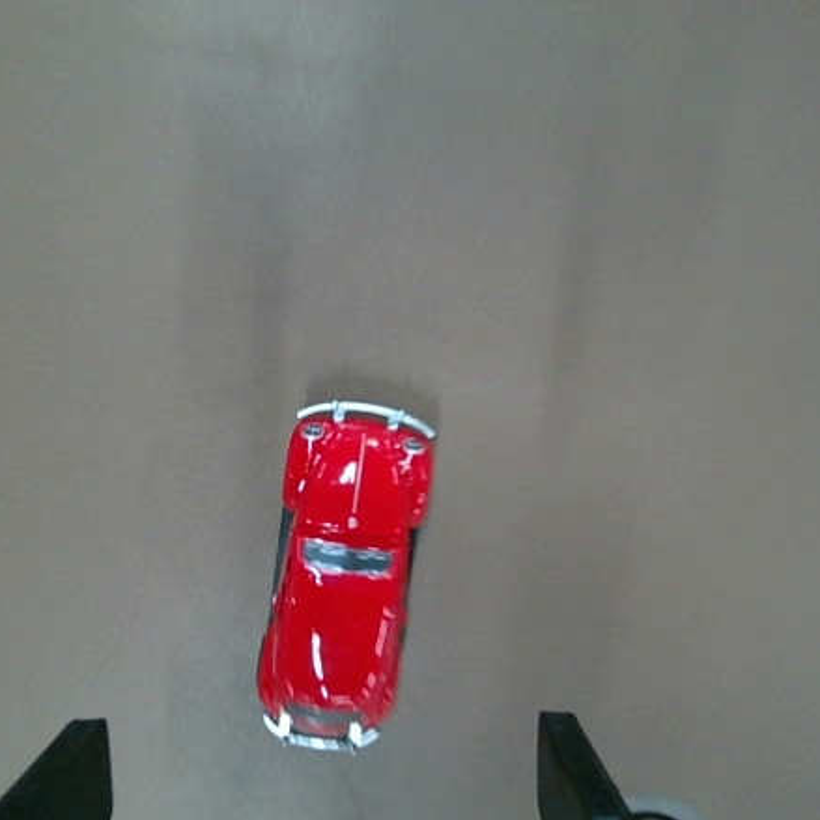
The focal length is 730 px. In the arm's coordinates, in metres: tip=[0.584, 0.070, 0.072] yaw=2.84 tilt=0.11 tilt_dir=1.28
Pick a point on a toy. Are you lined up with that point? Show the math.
Toy: at (340, 589)
Spot straight below the gripper: (338, 627)
Error right in the picture: about 0.001 m
Error up in the picture: about 0.012 m
Picture right, in the arm's axes = (cos(yaw), sin(yaw)) = (cos(2.84), sin(2.84)) = (-0.955, 0.297)
Picture up, in the arm's axes = (-sin(yaw), cos(yaw)) = (-0.297, -0.955)
Move = error right * picture right + error up * picture up = 0.001 * (-0.955, 0.297) + 0.012 * (-0.297, -0.955) = (-0.005, -0.011) m
Target = tip + move = (0.584, 0.070) + (-0.005, -0.011) = (0.579, 0.059) m
Length of the move = sqrt((-0.005)^2 + (-0.011)^2) = 0.012 m
Lined up (within 0.02 m)? 0.012 < 0.02, so yes
